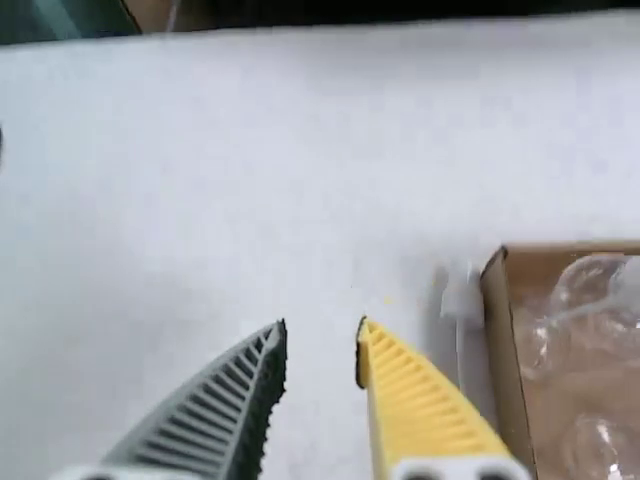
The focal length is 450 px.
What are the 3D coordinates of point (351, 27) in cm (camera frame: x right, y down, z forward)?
(2.3, -16.7, 35.4)

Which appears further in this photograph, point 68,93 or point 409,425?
point 68,93

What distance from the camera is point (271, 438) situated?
0.787 feet

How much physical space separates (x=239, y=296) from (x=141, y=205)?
9.7cm

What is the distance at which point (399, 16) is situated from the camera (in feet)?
1.27

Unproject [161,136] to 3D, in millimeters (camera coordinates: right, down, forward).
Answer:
(-116, -76, 327)

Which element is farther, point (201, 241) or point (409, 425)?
point (201, 241)

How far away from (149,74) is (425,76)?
21.1 centimetres

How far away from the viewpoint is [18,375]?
0.27 metres

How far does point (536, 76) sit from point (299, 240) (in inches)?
8.08

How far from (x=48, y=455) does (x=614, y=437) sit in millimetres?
298

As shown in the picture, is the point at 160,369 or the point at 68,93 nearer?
the point at 160,369

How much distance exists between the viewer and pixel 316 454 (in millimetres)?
235

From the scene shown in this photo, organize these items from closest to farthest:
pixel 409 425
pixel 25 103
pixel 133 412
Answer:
pixel 409 425 → pixel 133 412 → pixel 25 103

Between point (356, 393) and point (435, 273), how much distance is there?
8.3 centimetres

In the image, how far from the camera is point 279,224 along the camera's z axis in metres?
0.29

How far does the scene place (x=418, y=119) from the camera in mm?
313

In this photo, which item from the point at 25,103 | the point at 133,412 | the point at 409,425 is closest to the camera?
the point at 409,425

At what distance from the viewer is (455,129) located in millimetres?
307

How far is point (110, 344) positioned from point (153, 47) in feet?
0.78

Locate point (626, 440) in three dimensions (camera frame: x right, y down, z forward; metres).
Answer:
(0.153, 0.100, 0.226)

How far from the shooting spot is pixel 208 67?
0.35 meters

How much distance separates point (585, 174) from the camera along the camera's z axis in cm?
28.5
